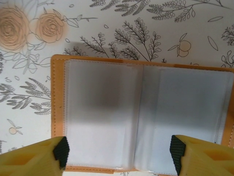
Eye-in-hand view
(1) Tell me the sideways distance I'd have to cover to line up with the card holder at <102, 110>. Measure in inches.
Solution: Close to 0.6 in to the left.
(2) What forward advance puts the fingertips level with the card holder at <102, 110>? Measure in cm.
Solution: Something like 3.3 cm.
